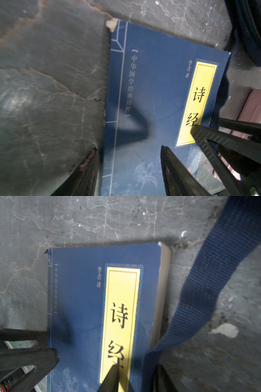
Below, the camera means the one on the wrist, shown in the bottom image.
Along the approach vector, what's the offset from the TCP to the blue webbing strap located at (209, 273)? It's 0.011 metres.
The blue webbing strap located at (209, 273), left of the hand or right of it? My answer: right.
